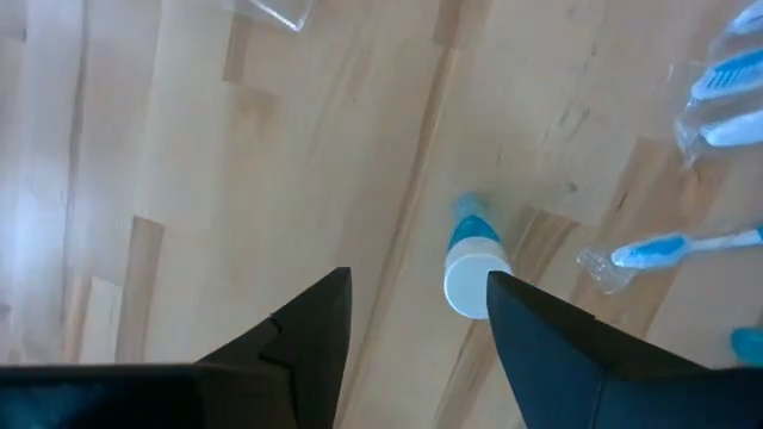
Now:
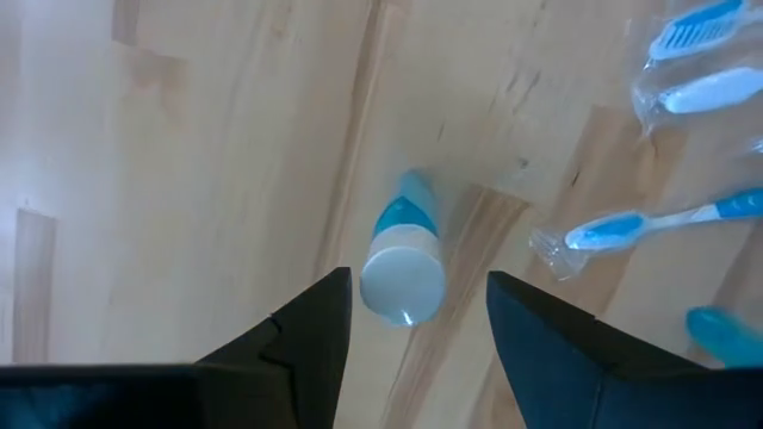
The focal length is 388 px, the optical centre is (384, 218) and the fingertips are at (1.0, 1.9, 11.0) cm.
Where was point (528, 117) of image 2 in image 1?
[578, 147]
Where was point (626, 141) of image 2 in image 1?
[669, 170]
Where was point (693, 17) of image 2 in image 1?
[731, 63]
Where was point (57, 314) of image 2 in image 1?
[156, 313]
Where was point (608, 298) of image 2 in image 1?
[653, 313]
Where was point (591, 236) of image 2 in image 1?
[636, 255]
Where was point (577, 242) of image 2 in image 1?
[623, 260]
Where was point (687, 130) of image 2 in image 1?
[728, 161]
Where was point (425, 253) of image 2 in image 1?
[499, 258]
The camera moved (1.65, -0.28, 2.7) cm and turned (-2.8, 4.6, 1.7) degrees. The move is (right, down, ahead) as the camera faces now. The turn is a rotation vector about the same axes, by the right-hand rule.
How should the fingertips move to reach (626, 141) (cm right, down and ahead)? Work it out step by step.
Match in image 1: (669, 170)
Lens distortion: small
Corrected for the turn = (669, 170) rotated by (2.8, -4.6, -1.7) degrees = (624, 146)
Parallax in y = 146 - 141 = 5 px, too small to triangulate
Estimated depth ~ 16.8 cm
Right of the camera = (x - centre x) * depth / focal length = (626 - 384) * 16.8 / 388 = 10.5 cm
Down from the camera = (y - centre y) * depth / focal length = (141 - 218) * 16.8 / 388 = -3.3 cm
Offset = (right, down, depth) - fingertips = (10.5, -3.3, 16.8) - (1.0, 1.9, 11.0) = (9.5, -5.2, 5.8) cm
Is that point where the fingertips would close? no
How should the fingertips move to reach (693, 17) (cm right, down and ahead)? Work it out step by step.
Match in image 1: (731, 63)
Lens distortion: small
Corrected for the turn = (731, 63) rotated by (2.8, -4.6, -1.7) degrees = (680, 42)
Parallax in y = 42 - 17 = 25 px
Pixels from centre = 42 - 218 = -176 px
Depth = (focal length * move down - pixels from centre * move ahead) / parallax = (388 * (-0.28) - (-176) * 2.7) / 25 = (-108.64 - (-475.2)) / 25 = 366.56 / 25 = 14.7 cm
Right of the camera ~ 11.9 cm
Down from the camera ~ -7.8 cm
Offset = (right, down, depth) - fingertips = (11.9, -7.8, 14.7) - (1.0, 1.9, 11.0) = (10.9, -9.7, 3.7) cm
Is that point where the fingertips would close? no
